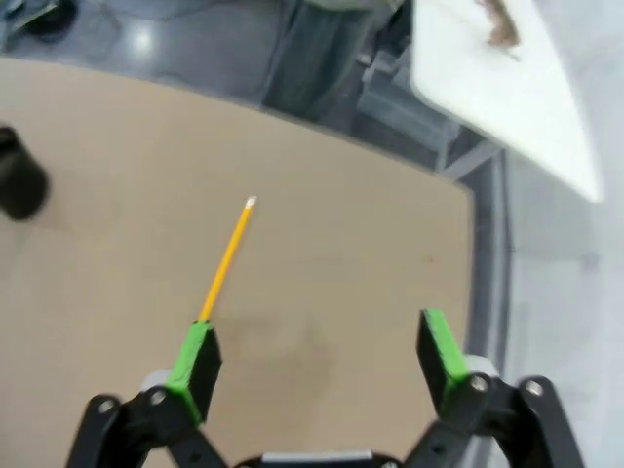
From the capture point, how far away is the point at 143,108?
1.390 feet

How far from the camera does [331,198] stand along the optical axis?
0.460m

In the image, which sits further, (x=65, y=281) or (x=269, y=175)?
(x=269, y=175)

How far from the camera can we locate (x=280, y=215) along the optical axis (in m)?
0.433

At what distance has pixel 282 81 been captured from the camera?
1117 millimetres

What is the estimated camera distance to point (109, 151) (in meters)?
0.393

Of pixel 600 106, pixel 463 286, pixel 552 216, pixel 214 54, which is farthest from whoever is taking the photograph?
pixel 214 54

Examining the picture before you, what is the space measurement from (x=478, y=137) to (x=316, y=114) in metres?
1.126

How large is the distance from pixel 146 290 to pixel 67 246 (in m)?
0.115

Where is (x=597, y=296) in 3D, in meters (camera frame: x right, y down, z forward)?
(1.095, 0.216, 1.033)

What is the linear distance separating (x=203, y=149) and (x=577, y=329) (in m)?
1.456

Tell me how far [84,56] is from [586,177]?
214.5cm

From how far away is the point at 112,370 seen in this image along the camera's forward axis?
32.4cm

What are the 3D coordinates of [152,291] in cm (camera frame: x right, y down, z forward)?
(-17.8, 5.6, 36.3)

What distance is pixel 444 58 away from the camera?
659 millimetres

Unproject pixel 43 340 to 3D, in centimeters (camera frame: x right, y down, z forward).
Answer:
(-30.5, 11.3, 30.6)

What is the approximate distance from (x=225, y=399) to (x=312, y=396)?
0.099 metres

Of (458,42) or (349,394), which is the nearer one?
(349,394)

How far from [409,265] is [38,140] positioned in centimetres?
54.3

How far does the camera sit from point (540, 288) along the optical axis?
1.398 m

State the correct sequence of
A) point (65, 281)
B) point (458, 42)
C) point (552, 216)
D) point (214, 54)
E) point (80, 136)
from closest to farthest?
point (65, 281), point (80, 136), point (458, 42), point (552, 216), point (214, 54)

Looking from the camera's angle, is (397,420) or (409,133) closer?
(397,420)

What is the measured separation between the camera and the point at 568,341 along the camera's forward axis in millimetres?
1138
